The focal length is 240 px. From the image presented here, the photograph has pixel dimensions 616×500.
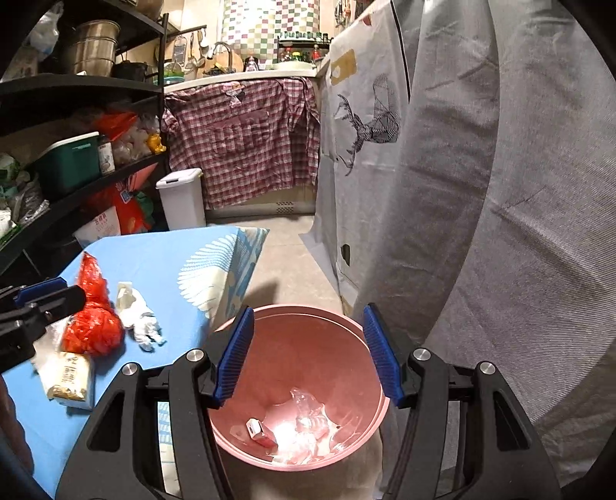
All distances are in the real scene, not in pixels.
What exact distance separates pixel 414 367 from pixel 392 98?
0.378m

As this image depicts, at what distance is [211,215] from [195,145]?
0.432 meters

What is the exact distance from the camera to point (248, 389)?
1.245 ft

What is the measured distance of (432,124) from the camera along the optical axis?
0.202 metres

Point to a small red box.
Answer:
[259,429]

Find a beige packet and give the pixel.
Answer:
(71, 379)

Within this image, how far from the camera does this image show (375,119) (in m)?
0.351

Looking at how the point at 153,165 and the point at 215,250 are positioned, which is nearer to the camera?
the point at 215,250

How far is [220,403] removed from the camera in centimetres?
6.0

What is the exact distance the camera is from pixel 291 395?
0.438 metres

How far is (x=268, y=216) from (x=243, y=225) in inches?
6.70

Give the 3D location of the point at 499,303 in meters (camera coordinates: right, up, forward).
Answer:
(0.173, -0.046, 0.156)

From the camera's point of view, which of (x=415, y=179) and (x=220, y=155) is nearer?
(x=415, y=179)

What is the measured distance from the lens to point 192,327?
0.890ft

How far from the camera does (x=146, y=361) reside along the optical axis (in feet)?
0.711

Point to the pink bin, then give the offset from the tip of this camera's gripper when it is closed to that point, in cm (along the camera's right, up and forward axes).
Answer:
(300,346), offset (-1.3, -12.7, 25.7)

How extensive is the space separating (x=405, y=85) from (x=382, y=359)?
36.0 cm

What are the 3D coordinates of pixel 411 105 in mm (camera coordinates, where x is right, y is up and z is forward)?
(121, 170, 217)

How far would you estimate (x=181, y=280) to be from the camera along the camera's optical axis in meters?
0.358

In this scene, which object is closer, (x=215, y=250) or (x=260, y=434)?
(x=260, y=434)
